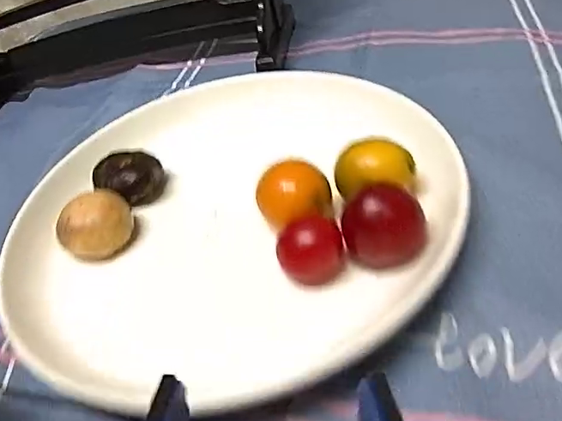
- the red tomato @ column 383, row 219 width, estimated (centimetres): 4
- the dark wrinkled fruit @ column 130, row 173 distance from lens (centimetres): 31
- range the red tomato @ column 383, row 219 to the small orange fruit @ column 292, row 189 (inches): 2
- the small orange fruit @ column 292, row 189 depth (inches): 10
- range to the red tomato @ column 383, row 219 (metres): 0.23
